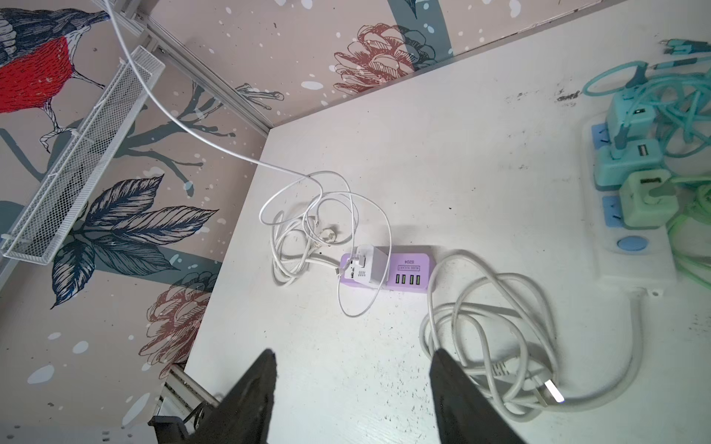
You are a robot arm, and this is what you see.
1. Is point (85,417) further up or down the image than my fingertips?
In the image, point (85,417) appears further down.
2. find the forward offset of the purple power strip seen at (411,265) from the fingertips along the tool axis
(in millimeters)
233mm or so.
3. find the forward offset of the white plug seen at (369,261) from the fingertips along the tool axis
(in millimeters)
224mm or so.
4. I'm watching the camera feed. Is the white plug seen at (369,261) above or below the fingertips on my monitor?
In the 2D image, the white plug seen at (369,261) is above the fingertips.
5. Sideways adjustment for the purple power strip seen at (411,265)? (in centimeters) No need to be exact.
From here, 9cm right.
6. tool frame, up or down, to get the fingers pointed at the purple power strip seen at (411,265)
Move the gripper down.
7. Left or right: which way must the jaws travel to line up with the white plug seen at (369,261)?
My answer: right.
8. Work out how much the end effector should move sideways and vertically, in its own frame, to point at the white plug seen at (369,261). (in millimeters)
The gripper should go 24mm right and 120mm down.
